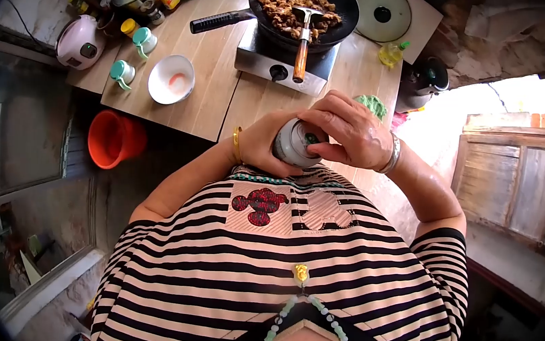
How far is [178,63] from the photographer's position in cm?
59.9

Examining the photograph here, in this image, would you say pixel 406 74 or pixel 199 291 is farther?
pixel 406 74

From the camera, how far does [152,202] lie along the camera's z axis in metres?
0.311

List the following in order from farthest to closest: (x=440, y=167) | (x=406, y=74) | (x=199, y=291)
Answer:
(x=440, y=167) → (x=406, y=74) → (x=199, y=291)

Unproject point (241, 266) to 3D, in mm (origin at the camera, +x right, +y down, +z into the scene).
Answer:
(-25, 77, 154)

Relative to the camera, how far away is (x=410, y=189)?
0.264 metres

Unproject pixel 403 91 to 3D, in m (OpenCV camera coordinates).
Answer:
(0.666, -0.396, 0.864)

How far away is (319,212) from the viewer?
0.210m

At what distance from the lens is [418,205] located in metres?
0.283

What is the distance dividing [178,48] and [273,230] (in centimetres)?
76.2

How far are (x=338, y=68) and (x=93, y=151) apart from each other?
1328 millimetres

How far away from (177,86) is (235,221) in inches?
25.92

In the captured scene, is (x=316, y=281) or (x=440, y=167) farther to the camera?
(x=440, y=167)

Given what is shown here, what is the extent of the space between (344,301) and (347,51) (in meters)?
0.818

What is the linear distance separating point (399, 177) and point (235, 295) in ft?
0.826

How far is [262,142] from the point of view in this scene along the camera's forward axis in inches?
10.92

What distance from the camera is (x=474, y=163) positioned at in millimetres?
1256

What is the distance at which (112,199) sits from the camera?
4.173ft

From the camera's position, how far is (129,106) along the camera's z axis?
0.639 metres

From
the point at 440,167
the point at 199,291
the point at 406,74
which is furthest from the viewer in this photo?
the point at 440,167

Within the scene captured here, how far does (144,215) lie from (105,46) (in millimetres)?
860

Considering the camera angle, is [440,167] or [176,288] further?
[440,167]

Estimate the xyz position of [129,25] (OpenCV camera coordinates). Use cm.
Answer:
(-55.1, -53.5, 51.6)
